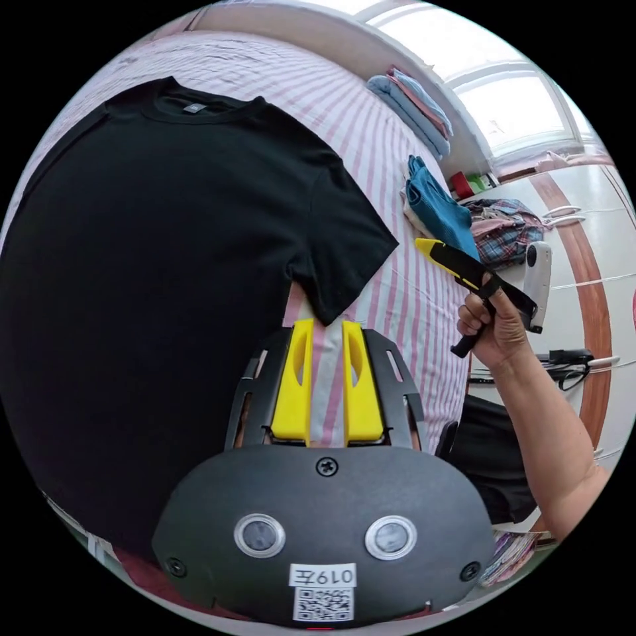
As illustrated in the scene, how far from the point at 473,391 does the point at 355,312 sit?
4.655ft

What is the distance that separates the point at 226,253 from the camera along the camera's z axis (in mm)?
171

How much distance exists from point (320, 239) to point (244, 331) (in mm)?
153

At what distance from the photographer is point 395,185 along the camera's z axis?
396 mm

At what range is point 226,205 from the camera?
0.568ft

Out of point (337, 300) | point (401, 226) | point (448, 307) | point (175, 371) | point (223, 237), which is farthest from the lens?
point (448, 307)

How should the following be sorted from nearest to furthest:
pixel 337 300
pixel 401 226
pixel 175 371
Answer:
pixel 175 371 → pixel 337 300 → pixel 401 226

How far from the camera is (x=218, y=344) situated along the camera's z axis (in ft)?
0.531

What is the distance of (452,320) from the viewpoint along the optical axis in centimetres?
45.4

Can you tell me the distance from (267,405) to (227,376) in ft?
0.382

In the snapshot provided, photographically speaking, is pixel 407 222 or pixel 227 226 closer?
pixel 227 226

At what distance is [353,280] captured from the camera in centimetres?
25.6

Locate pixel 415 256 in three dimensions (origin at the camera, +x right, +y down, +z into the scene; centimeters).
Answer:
(21.5, -15.0, 37.9)

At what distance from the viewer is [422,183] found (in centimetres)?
37.1

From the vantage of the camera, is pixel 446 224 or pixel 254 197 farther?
pixel 446 224

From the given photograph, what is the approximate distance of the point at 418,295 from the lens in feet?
1.181

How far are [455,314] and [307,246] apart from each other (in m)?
0.490

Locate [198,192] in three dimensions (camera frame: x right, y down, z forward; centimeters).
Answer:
(-14.2, -15.1, 15.6)

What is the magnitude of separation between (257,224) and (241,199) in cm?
4.1

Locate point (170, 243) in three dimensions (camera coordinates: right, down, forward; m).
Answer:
(-0.153, -0.080, 0.142)

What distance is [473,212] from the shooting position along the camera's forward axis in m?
1.063

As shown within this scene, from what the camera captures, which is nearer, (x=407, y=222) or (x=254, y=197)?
(x=254, y=197)

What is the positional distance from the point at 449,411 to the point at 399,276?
41.8 cm
